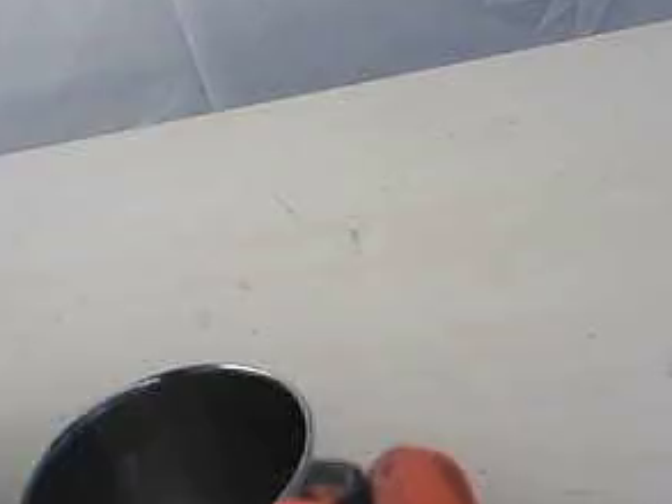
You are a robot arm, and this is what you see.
Who's farther from the camera here, the surface at [17, 30] or the mug at [157, 493]? Answer in a sentence. Answer: Of the surface at [17, 30] and the mug at [157, 493], the camera is farther from the surface at [17, 30].
What's the depth to the surface at [331, 136], in inches? Answer in a sentence. Answer: The estimated depth of the surface at [331, 136] from the camera is 26 inches.
How far is the surface at [1, 315] from me, looking through this camera, in inches? Answer in a sentence. Answer: The surface at [1, 315] has a depth from the camera of 23 inches.
